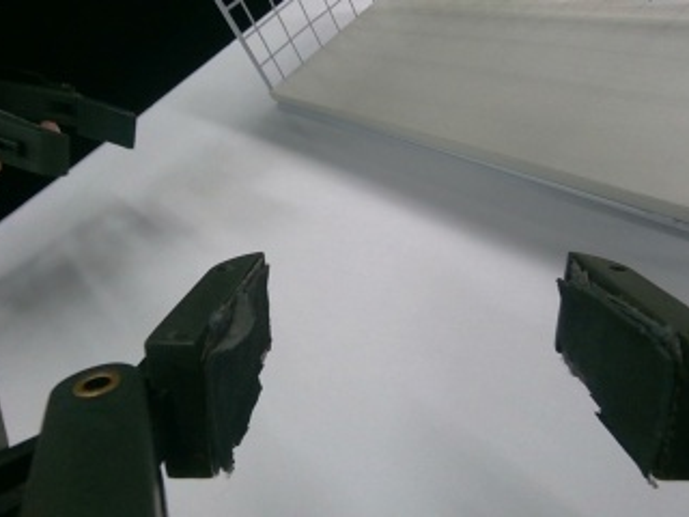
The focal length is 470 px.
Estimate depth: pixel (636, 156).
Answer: approximately 22.1 cm
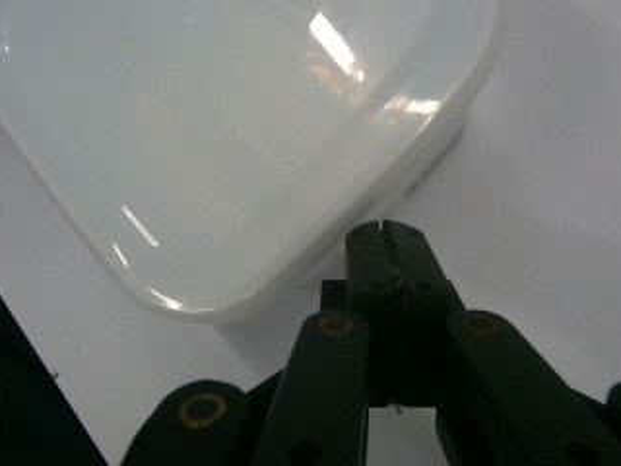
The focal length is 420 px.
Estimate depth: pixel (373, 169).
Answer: approximately 14.8 cm
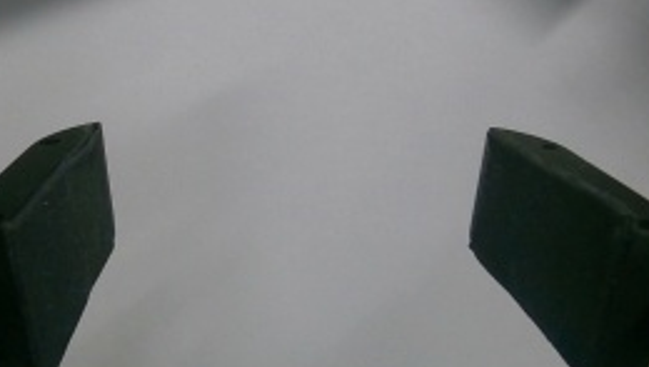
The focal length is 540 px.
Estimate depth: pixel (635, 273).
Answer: approximately 8.1 cm
